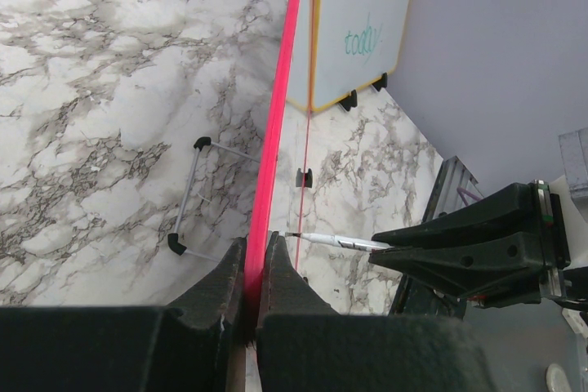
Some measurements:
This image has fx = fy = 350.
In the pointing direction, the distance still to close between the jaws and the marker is nine centimetres.
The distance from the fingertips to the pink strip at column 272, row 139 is four centimetres.
